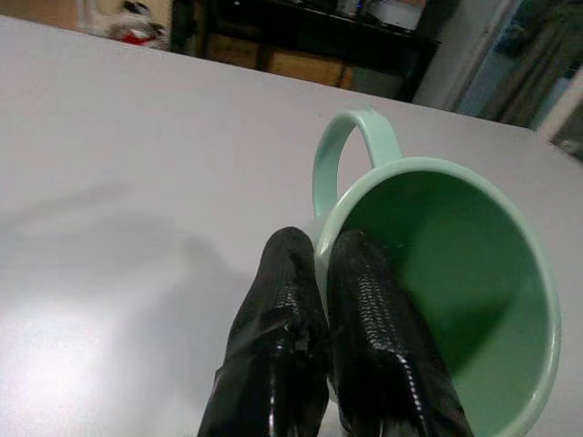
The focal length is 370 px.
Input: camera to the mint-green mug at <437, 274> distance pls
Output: I'd say 0.135 metres.
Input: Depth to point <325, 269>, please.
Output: Looks like 0.088 metres.
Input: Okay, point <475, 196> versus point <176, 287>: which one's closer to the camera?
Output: It's point <475, 196>.
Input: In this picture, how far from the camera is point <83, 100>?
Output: About 0.408 metres.
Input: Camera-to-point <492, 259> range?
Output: Approximately 0.117 metres.
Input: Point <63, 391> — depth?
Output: Estimated at 0.187 metres.
